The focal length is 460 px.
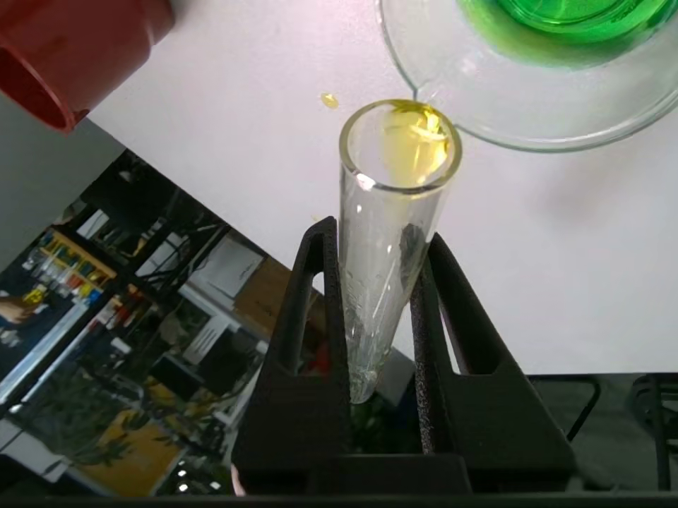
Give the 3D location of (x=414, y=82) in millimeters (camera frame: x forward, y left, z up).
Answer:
(157, -26, 59)

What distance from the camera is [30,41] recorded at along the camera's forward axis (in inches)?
7.96

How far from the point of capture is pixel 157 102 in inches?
14.97

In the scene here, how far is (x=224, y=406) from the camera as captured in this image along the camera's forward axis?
2851mm

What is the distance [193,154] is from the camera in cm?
42.4

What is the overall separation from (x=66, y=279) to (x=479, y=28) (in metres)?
2.262

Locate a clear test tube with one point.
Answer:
[392,233]

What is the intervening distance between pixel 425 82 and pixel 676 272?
155mm

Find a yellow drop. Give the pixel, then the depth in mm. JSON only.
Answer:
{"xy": [329, 100], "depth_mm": 255}

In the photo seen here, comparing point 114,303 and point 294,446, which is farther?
point 114,303

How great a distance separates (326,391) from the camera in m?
0.080

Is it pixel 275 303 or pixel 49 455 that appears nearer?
pixel 275 303

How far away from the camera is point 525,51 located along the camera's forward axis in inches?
6.29

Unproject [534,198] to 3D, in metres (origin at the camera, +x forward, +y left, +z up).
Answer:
(0.227, -0.098, 0.028)

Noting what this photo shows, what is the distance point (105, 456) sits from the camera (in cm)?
325.0

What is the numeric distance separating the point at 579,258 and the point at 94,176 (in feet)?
2.992

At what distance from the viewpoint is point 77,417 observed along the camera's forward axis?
10.462 ft

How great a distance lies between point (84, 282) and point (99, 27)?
6.827 ft

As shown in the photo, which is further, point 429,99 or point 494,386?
point 429,99

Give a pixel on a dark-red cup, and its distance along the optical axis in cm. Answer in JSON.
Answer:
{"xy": [49, 49], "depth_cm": 20.8}
